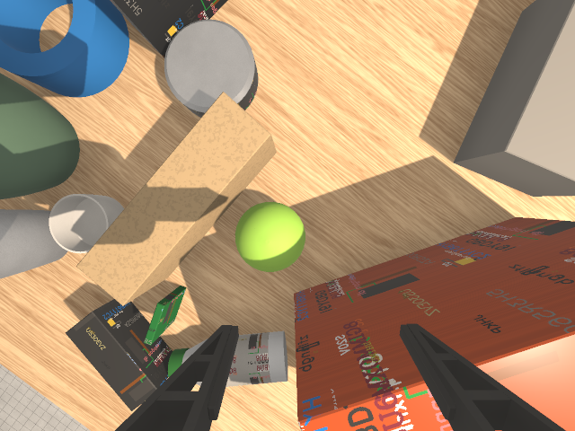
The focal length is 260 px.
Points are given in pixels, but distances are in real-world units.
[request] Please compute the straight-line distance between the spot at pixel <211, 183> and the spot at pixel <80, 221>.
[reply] 0.181 meters.
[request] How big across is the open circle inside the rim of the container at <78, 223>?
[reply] 0.054 meters.
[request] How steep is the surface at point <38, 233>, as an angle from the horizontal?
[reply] 87 deg.
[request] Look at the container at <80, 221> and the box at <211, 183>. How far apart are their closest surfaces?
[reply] 0.016 meters.
